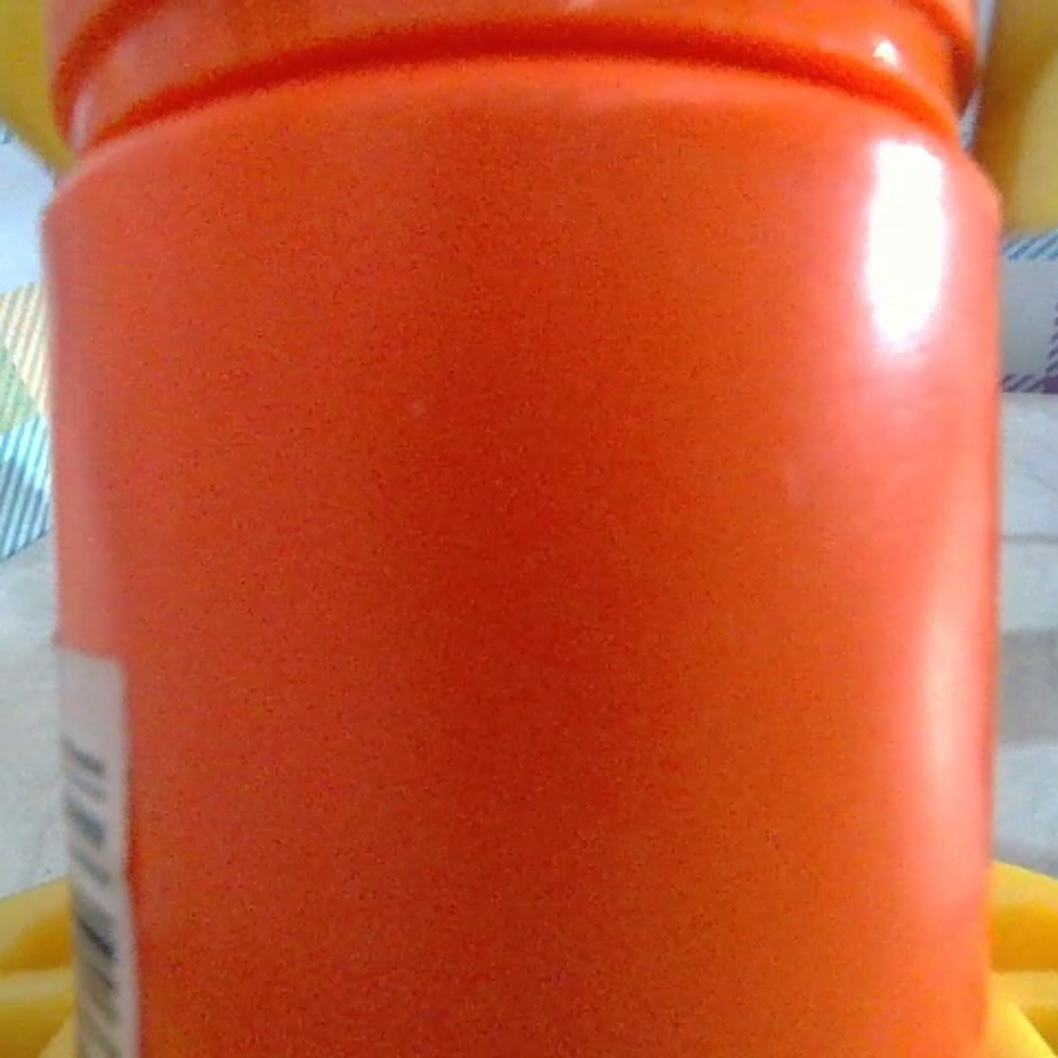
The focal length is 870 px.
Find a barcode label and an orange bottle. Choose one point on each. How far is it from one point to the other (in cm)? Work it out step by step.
Barcode label: at (91, 682), depth ≈ 5.1 cm
Orange bottle: at (525, 373), depth ≈ 4.2 cm
Offset across the image ≈ 3.1 cm
Depth offset = 5.1 − 4.2 = 0.9 cm
Straight-line distance = √(offset across the image² + depth offset²) = √(3.1² + 0.9²) = 3.2 cm
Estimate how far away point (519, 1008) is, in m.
0.045
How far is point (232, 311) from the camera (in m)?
0.044
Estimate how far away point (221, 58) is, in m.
0.044
